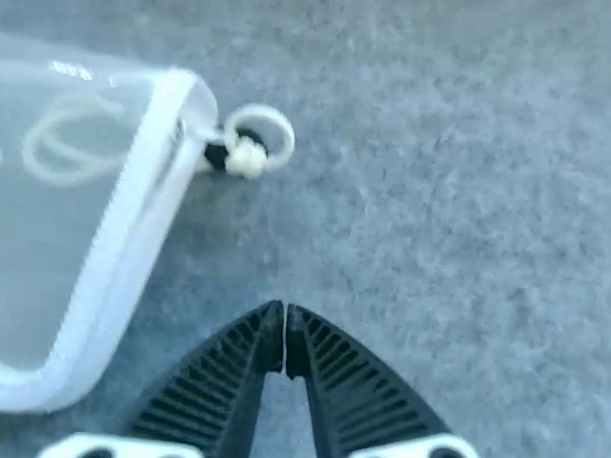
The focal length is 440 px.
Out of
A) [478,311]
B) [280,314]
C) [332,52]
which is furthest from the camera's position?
[332,52]

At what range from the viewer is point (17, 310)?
0.160 meters

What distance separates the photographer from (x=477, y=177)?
179 mm

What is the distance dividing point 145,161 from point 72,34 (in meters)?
0.126

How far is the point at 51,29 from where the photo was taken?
214 mm

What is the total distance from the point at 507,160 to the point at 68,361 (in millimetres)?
175

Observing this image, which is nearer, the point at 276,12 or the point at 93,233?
the point at 93,233

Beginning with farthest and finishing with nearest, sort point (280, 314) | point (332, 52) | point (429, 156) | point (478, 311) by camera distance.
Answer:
point (332, 52) > point (429, 156) > point (478, 311) > point (280, 314)

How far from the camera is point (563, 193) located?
0.177 metres

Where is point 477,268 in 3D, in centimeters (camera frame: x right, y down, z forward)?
(6.5, 1.5, 16.4)

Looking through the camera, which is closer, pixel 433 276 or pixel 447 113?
pixel 433 276

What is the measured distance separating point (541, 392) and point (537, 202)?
0.073 meters

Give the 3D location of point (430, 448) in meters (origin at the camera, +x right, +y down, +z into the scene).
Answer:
(0.021, 0.037, 0.073)

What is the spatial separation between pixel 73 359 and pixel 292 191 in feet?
0.310

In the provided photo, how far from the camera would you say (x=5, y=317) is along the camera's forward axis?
159 mm

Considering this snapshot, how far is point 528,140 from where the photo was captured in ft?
0.611

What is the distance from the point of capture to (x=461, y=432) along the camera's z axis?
0.144 meters

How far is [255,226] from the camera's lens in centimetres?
17.1

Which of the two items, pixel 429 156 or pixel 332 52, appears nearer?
pixel 429 156

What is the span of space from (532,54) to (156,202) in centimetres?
18.4

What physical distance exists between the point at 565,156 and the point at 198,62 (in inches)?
6.58

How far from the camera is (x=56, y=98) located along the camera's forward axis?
0.197 m

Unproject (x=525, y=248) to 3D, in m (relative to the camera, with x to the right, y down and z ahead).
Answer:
(0.085, 0.007, 0.167)
